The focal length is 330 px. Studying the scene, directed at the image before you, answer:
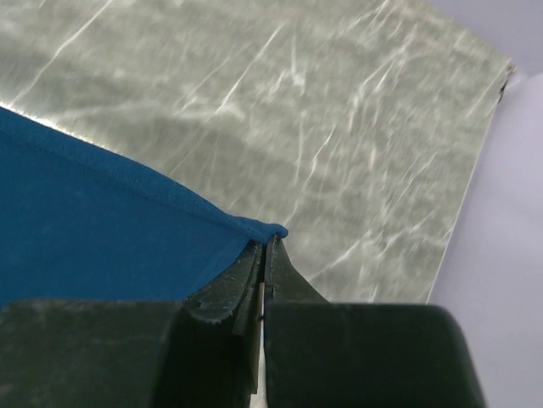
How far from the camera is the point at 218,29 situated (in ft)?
0.933

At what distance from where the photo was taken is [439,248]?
333mm

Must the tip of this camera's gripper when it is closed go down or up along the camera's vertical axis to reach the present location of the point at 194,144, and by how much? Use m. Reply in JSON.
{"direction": "up", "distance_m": 0.066}

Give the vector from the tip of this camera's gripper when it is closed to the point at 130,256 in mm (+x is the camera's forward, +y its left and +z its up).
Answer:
(76, 95, -18)

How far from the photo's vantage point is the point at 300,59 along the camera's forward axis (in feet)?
0.991

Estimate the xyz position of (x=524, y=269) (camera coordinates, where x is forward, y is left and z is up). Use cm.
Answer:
(28.5, -21.3, -5.7)

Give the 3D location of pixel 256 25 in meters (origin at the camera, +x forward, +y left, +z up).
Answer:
(0.293, 0.019, 0.156)

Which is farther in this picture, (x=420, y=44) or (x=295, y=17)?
(x=420, y=44)

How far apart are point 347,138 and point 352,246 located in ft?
0.329

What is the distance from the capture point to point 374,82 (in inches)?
12.61

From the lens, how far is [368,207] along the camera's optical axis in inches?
12.39

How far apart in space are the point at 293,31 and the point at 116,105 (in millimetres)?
167

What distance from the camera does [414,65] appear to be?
332 mm

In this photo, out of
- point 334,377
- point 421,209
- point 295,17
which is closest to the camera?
point 334,377

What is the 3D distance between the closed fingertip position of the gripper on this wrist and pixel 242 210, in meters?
0.139

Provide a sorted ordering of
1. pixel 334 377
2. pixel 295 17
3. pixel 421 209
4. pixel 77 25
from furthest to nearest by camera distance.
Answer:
1. pixel 421 209
2. pixel 295 17
3. pixel 77 25
4. pixel 334 377

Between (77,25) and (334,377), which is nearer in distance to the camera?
(334,377)

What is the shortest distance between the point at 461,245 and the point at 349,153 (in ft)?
0.504

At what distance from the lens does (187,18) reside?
0.278m

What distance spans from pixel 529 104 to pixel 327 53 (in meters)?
0.232

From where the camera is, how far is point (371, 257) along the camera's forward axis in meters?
0.314

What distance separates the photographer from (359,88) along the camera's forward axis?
0.316 m

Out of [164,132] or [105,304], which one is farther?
[164,132]

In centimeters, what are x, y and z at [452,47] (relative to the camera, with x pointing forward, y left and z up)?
(34.4, -18.2, 16.1)

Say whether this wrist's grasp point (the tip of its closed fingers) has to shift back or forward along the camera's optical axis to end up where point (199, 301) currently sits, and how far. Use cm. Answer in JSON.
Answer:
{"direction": "back", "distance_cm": 7.1}

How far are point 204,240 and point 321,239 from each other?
114 mm

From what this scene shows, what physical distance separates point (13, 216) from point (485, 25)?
444 millimetres
